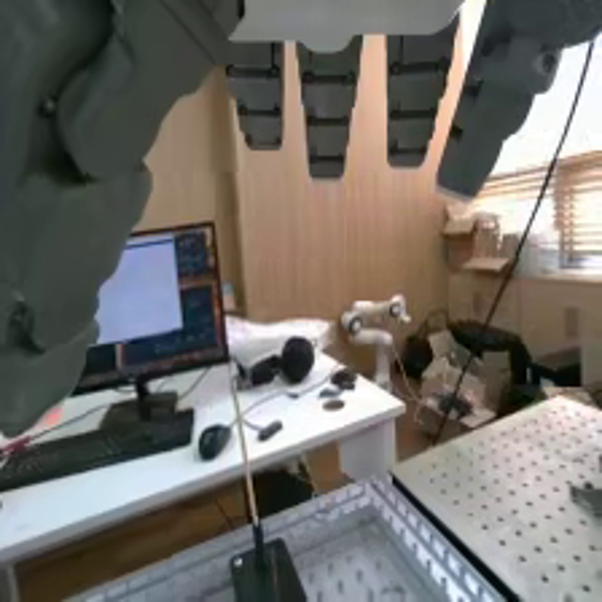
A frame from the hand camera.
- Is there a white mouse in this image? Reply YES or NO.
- NO
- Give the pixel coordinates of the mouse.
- column 213, row 442
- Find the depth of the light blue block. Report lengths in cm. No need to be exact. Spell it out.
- no light blue block visible
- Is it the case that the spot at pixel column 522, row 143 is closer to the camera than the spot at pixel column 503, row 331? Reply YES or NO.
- NO
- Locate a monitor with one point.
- column 151, row 302
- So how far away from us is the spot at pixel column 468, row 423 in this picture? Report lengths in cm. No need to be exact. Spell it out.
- two hundred two centimetres
